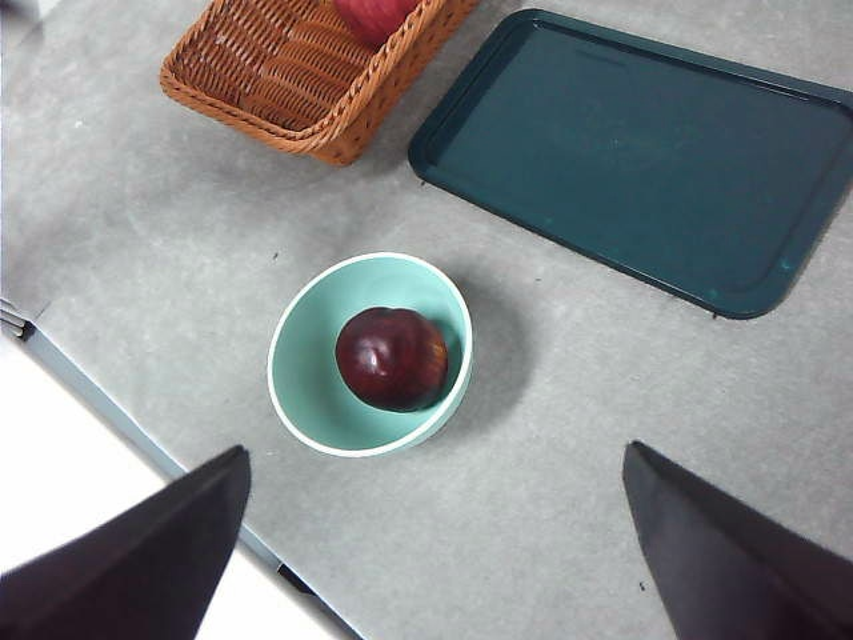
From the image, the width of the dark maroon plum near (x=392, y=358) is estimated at 2.5 in.
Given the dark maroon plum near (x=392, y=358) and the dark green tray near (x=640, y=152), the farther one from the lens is the dark green tray.
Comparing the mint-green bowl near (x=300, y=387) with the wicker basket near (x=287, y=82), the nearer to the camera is the mint-green bowl.
